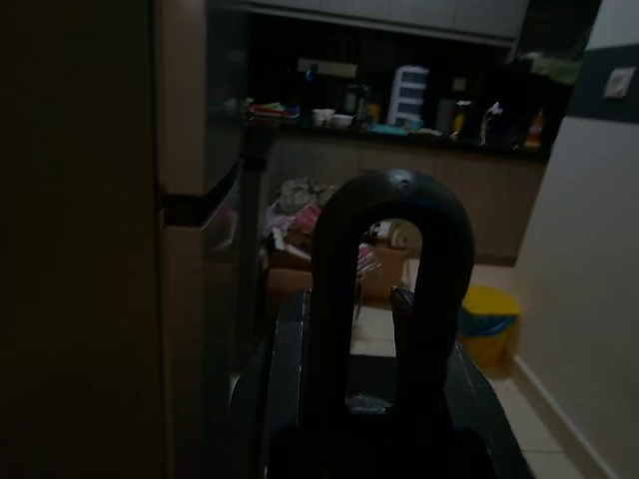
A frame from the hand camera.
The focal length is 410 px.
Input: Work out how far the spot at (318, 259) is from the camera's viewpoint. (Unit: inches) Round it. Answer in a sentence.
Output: From the viewpoint of this photo, the spot at (318, 259) is 3 inches away.
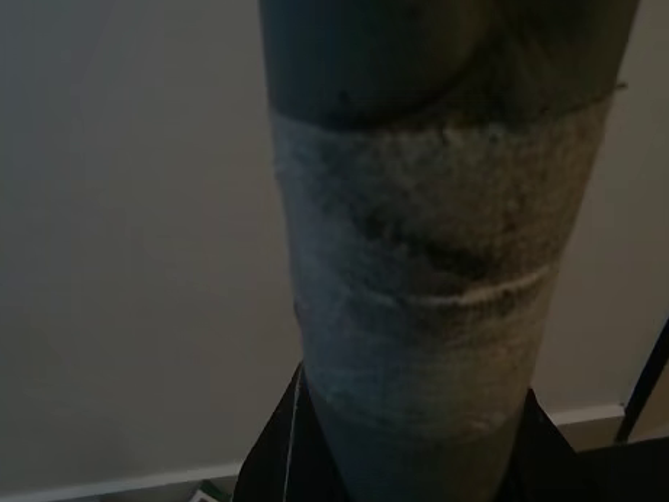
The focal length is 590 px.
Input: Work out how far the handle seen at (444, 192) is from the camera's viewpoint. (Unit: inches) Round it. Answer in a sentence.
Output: From the viewpoint of this photo, the handle seen at (444, 192) is 2 inches away.
